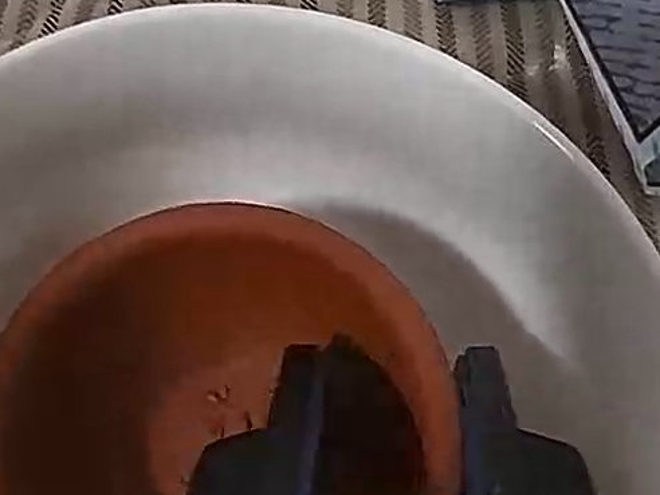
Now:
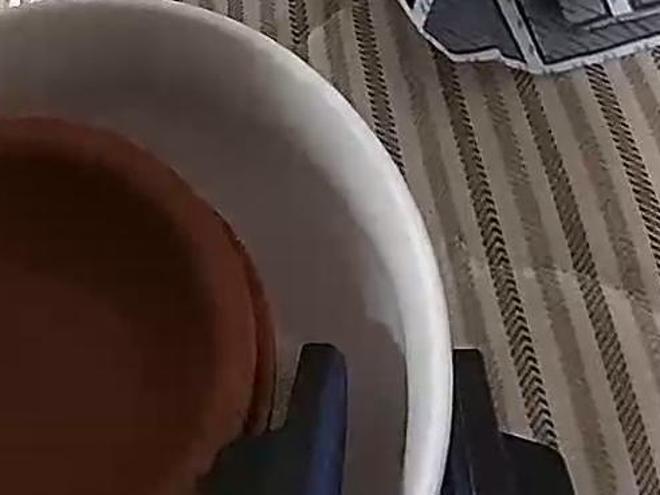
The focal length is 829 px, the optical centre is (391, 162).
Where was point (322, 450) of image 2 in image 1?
on the gripper
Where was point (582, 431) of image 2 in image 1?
out of view
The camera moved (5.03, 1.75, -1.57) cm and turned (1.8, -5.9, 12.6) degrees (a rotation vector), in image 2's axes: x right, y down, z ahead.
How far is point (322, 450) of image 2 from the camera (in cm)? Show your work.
Same point in image 1: it moves with the camera, so can't triangulate
Depth by eye ≈ 9.1 cm
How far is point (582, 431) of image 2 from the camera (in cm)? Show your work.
Same point in image 1: out of view, so can't triangulate
Depth by eye ≈ 14.0 cm
